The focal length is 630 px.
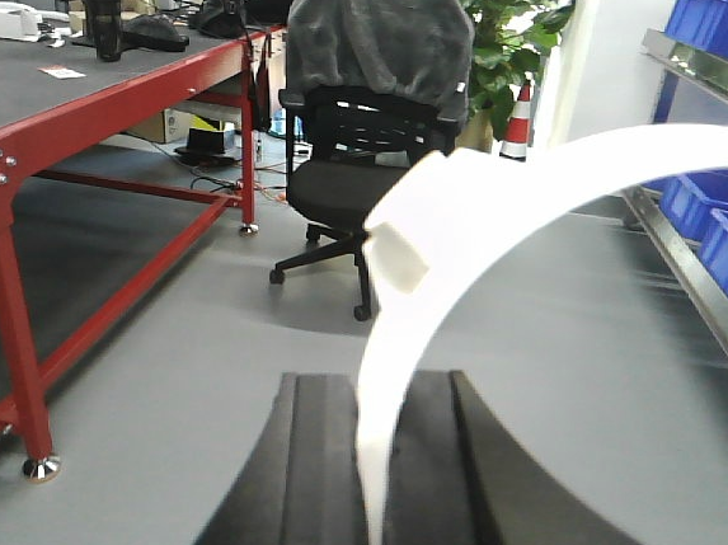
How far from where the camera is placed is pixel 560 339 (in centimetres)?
202.1

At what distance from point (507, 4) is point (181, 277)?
1.93 m

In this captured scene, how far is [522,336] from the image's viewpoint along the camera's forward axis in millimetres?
2031

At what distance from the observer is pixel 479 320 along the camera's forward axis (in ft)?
6.86

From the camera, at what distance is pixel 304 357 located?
186.6cm

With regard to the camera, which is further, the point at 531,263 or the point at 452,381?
the point at 531,263

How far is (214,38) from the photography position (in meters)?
2.17

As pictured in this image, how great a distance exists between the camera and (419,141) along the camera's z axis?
2245mm

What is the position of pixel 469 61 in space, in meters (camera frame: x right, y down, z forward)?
(0.363, -0.726, 2.144)

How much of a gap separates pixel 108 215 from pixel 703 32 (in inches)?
88.67

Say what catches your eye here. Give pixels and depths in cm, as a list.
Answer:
- square fitting (405, 248): 10.0 cm

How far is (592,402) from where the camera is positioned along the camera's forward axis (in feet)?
5.81

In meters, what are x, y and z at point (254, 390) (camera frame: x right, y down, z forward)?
(-0.295, 0.320, 1.726)

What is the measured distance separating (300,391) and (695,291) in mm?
1917

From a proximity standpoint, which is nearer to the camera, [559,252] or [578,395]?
[578,395]

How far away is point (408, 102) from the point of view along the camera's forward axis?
2.19 metres

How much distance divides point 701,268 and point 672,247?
19.6 cm

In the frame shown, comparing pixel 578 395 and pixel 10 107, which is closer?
pixel 10 107
